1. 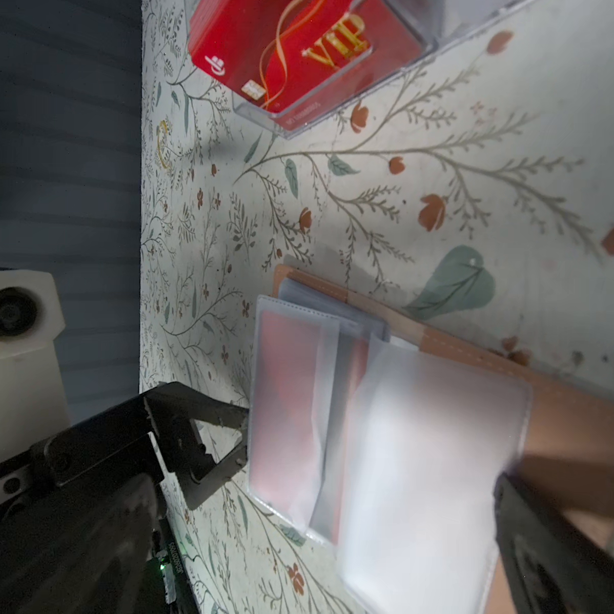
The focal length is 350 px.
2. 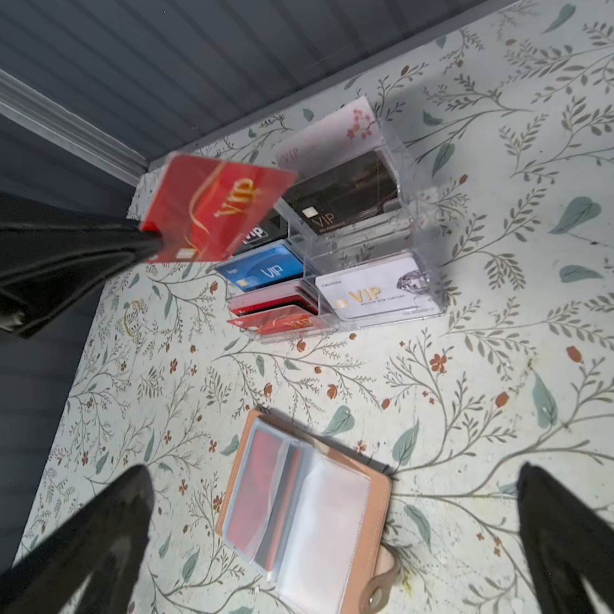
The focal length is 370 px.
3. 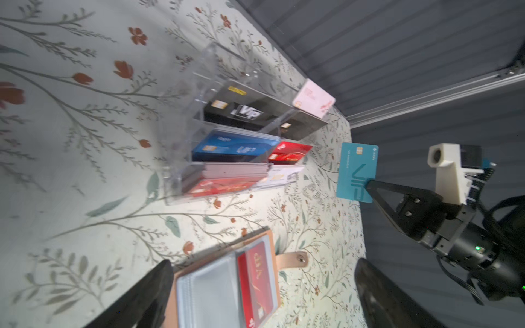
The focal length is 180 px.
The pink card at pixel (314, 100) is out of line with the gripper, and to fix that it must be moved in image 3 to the left.
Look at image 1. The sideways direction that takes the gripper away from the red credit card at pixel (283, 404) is right.
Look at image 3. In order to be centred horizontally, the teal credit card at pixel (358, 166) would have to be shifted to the left.
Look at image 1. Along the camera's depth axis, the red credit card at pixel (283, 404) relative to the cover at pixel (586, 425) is farther.
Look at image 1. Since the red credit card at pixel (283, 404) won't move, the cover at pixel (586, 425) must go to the left in the image to meet it.
